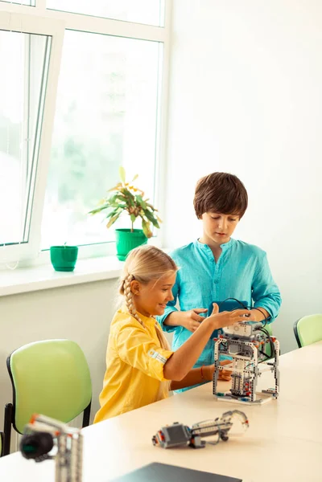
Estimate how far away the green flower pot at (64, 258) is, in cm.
348.6
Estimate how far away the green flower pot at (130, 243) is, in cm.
392.6
